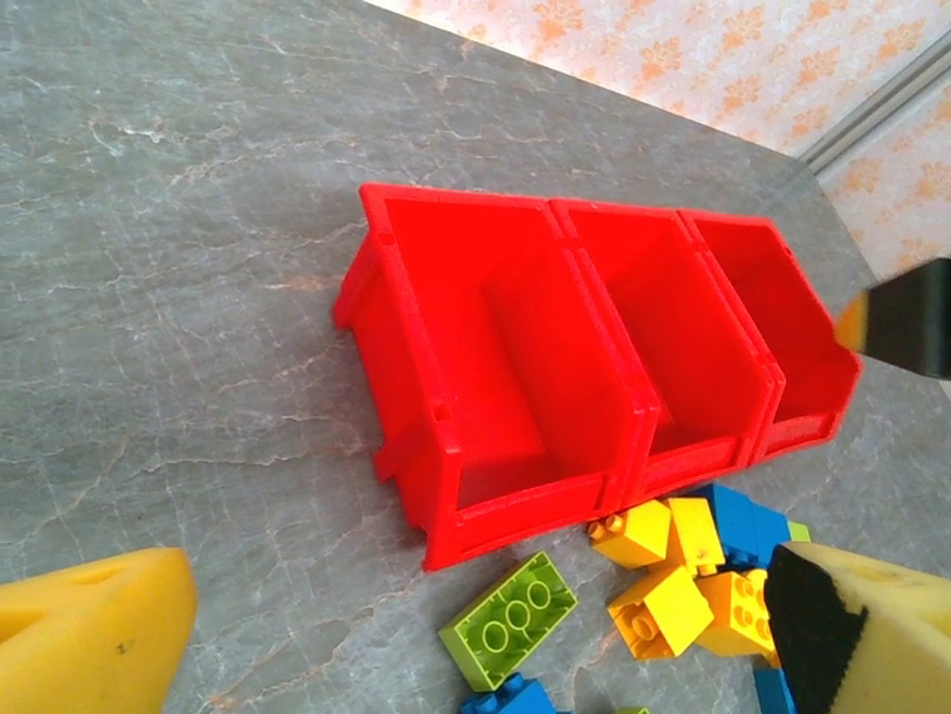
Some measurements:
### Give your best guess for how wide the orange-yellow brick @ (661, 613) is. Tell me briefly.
I'd put it at 1.9 inches.

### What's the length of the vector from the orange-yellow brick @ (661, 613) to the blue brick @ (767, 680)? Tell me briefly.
About 4.1 inches, straight-line.

